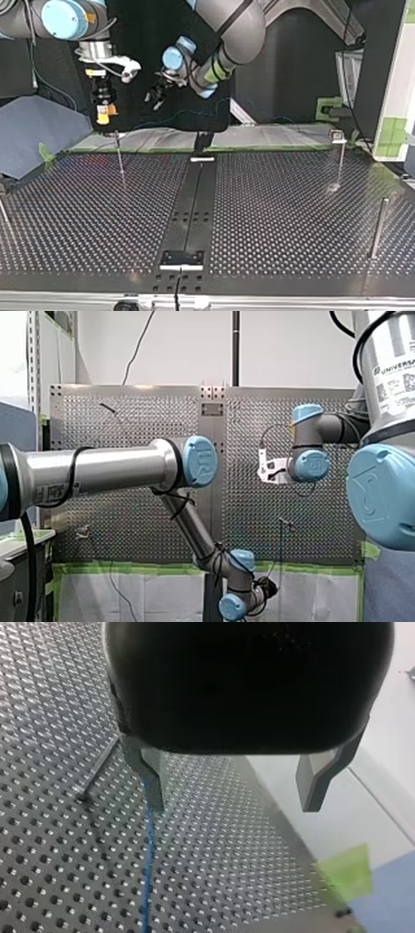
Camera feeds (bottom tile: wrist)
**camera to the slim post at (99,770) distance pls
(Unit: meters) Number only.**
0.420

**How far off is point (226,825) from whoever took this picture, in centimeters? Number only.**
57.1

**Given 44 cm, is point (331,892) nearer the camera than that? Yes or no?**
No.

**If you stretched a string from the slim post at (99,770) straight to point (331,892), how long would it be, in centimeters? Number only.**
41.8

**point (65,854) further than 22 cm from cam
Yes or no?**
Yes.

